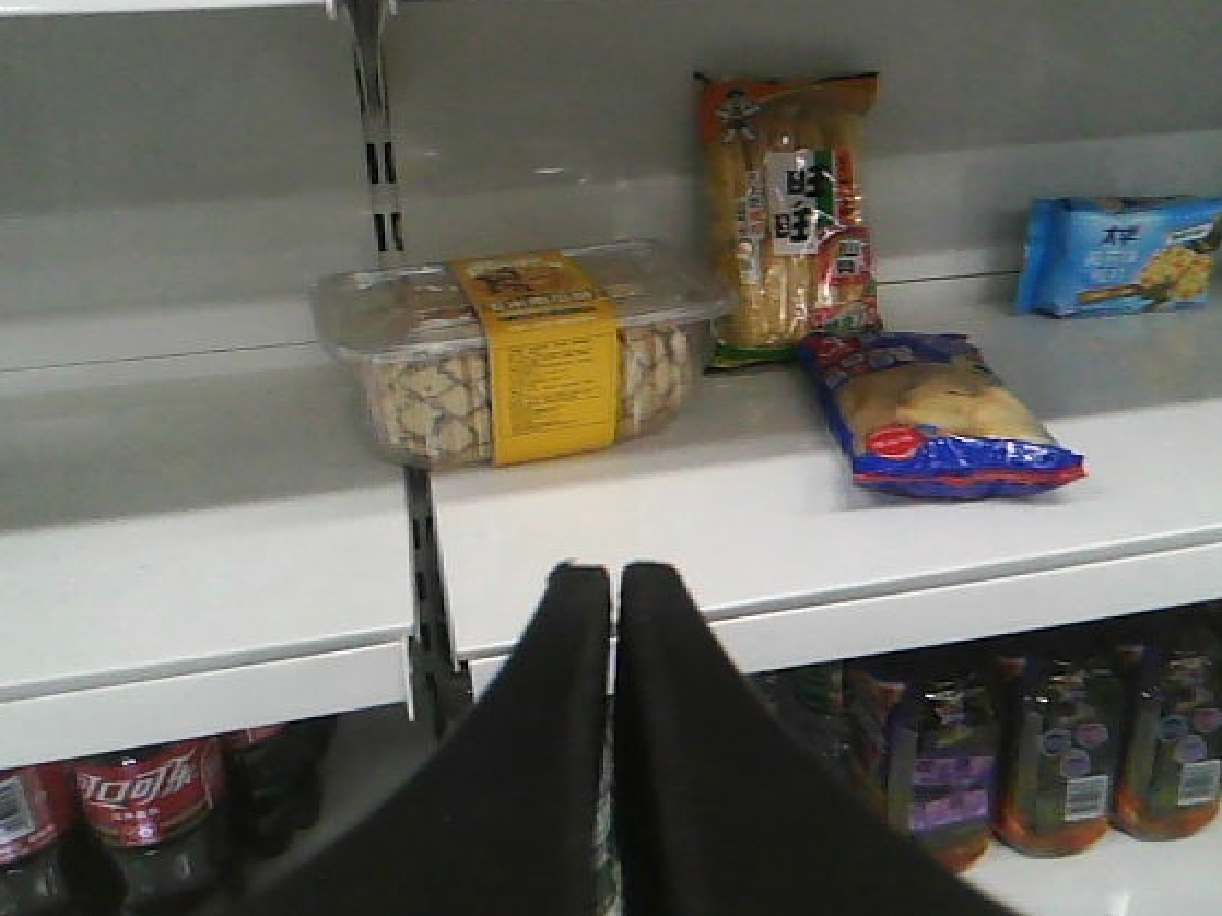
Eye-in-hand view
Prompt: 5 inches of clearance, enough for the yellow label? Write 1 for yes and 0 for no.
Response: 1

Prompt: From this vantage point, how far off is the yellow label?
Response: ~23.6 inches.

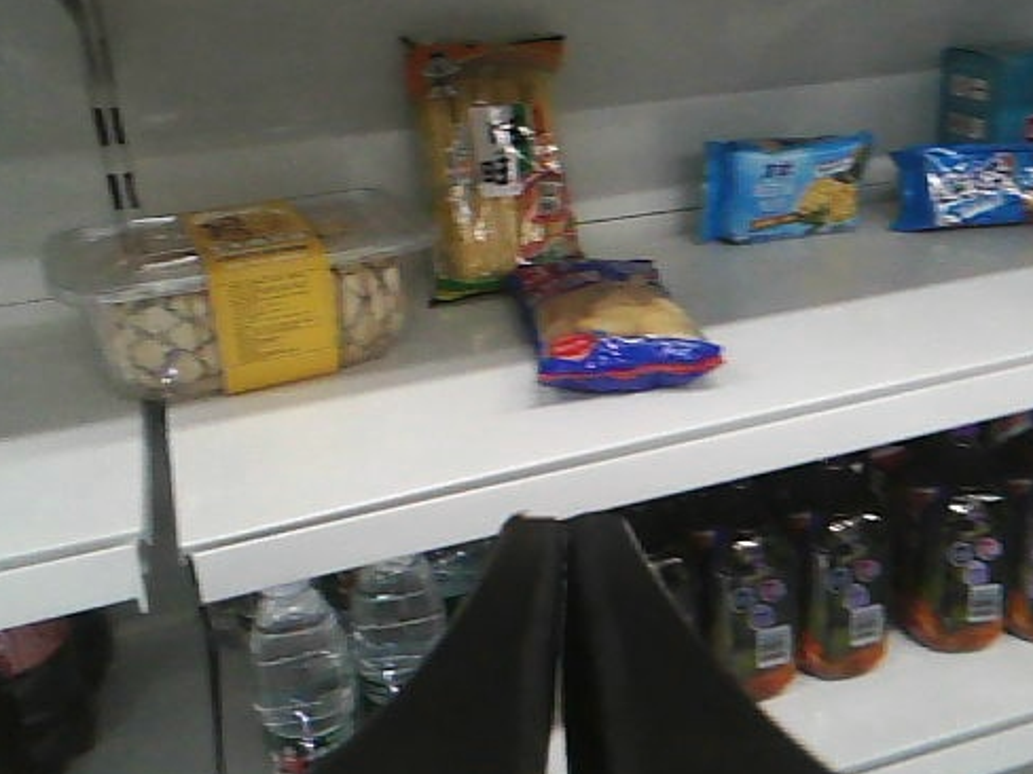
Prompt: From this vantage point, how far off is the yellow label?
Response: ~25.9 inches.

